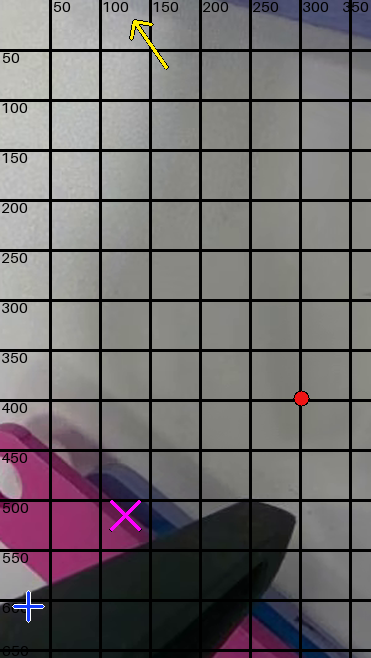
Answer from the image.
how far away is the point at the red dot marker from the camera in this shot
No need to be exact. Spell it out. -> One hundred thirty-eight millimetres.
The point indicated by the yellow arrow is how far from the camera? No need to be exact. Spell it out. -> One hundred thirty-four millimetres.
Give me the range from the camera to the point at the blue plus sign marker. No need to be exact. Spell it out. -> One hundred five millimetres.
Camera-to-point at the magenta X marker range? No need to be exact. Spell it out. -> One hundred fifty millimetres.
